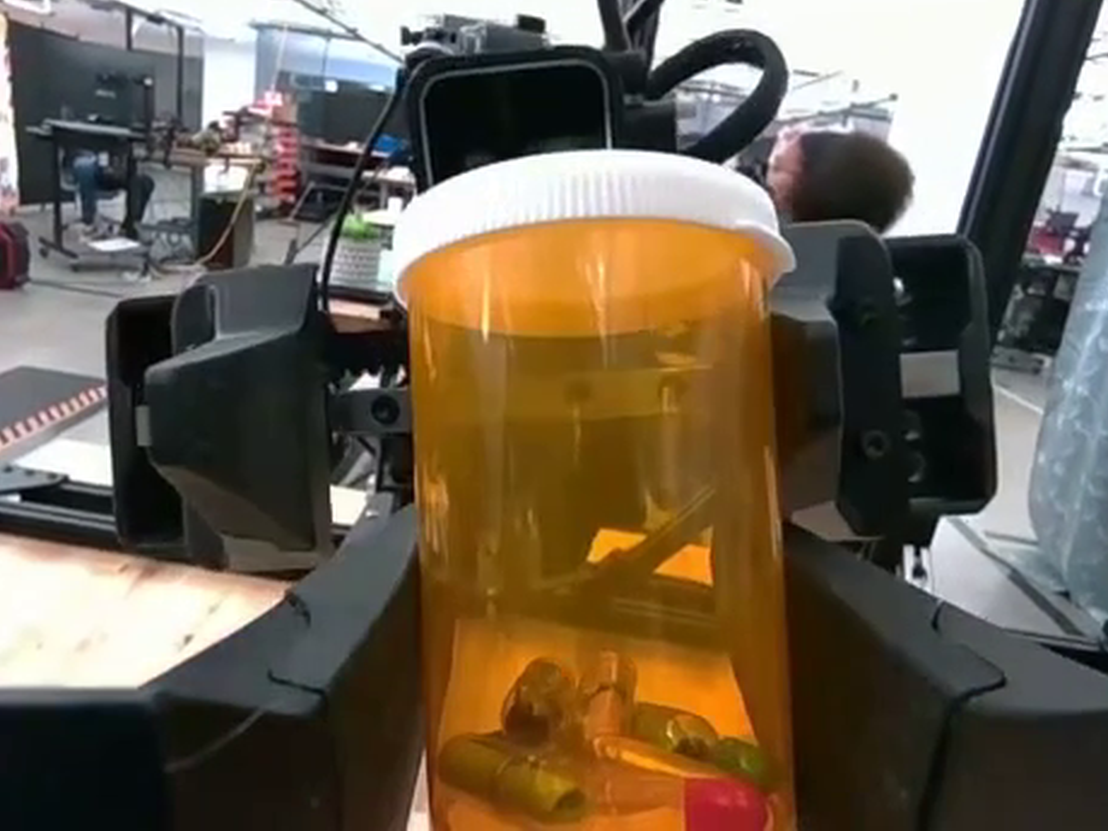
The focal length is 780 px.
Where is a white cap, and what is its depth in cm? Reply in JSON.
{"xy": [579, 184], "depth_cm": 8.4}
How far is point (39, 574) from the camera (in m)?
0.575
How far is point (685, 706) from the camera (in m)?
0.079
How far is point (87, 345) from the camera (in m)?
3.761
